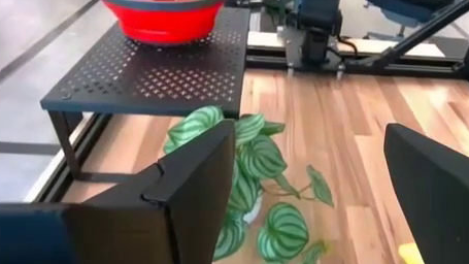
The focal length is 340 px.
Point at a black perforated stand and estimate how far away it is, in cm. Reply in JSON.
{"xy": [147, 73], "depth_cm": 43.5}
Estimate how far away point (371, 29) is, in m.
2.878
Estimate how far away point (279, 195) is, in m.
0.442
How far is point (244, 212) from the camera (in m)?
0.333
